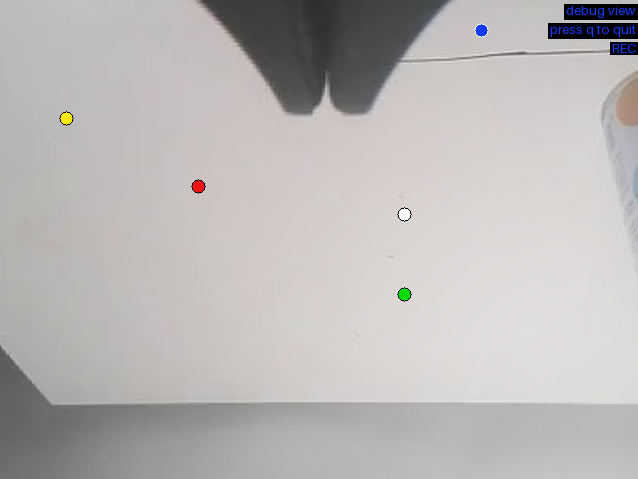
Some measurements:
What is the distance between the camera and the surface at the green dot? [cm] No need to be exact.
54
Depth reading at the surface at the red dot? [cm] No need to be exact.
45
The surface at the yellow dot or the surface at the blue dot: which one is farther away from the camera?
surface at the yellow dot
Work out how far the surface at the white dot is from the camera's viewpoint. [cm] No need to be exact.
46
